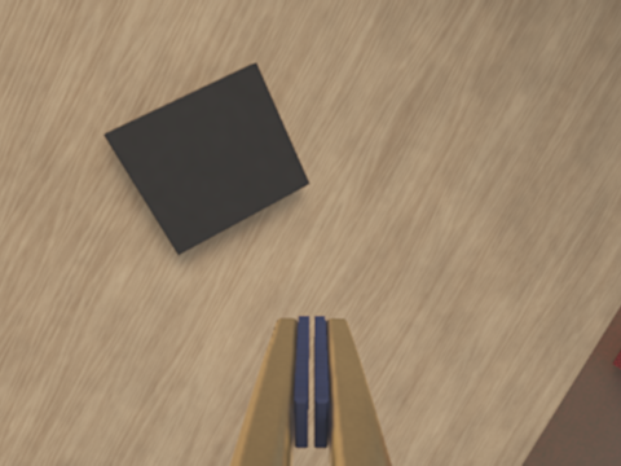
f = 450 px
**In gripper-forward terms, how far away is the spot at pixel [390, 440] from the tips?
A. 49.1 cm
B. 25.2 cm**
B

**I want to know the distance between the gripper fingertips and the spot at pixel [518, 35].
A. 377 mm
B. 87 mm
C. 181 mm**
A

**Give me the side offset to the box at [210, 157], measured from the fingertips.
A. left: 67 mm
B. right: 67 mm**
A

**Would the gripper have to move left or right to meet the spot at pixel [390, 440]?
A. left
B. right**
B

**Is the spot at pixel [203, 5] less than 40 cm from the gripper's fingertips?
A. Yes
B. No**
A

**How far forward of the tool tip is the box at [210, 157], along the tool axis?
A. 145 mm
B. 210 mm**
B

